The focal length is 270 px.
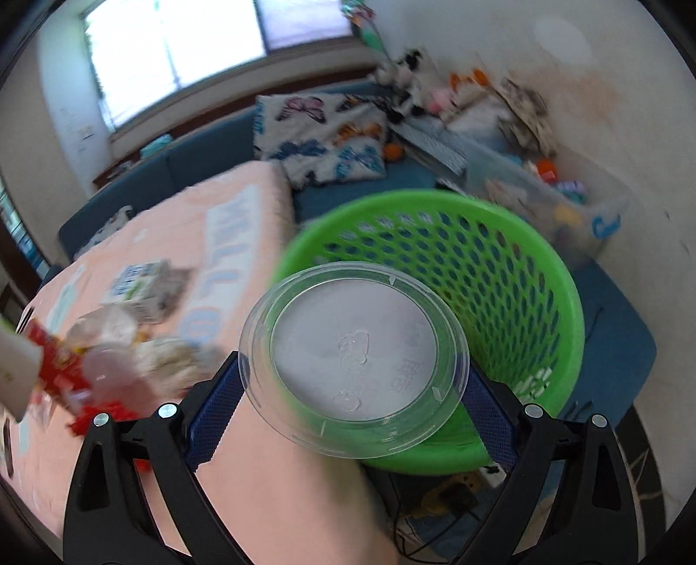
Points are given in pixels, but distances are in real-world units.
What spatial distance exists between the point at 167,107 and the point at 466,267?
6.939 feet

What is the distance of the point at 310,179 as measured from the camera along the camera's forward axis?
101.4 centimetres

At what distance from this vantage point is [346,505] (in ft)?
0.397

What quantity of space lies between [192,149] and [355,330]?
4.423 ft

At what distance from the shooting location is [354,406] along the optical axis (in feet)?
0.290

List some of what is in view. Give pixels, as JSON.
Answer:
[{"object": "green mesh basket", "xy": [435, 204]}, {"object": "clear plastic lid", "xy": [355, 357]}]

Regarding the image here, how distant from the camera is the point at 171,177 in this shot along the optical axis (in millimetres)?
1043

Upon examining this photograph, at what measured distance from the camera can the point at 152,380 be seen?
6.05 inches

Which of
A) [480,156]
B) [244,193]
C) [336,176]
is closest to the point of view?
[244,193]

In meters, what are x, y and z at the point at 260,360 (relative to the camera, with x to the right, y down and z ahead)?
(-0.035, 0.031, 0.095)

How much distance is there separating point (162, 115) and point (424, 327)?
218.0cm

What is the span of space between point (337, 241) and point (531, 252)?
0.207m

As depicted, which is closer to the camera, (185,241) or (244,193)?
(185,241)

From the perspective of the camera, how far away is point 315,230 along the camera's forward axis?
264mm

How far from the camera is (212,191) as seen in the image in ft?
1.475

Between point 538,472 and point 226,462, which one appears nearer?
point 538,472

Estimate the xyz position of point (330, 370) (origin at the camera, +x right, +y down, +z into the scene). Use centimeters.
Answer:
(-0.7, 3.3, 9.4)

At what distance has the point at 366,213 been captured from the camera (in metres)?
0.288
